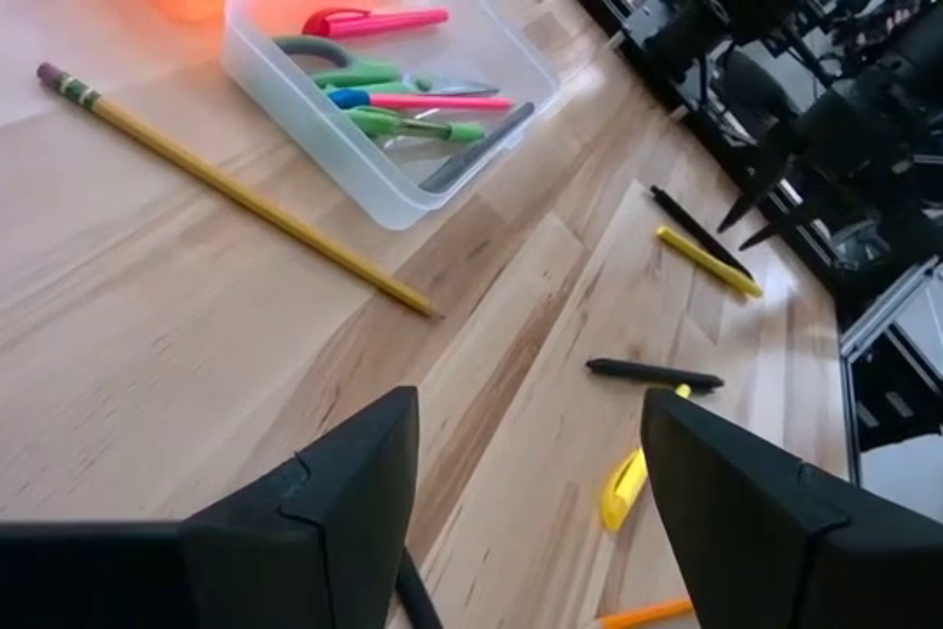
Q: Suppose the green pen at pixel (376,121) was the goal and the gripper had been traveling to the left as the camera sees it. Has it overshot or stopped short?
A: Stopped short.
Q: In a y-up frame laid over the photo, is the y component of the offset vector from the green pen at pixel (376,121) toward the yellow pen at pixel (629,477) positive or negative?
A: Negative.
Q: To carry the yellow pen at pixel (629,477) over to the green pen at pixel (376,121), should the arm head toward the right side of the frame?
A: No.
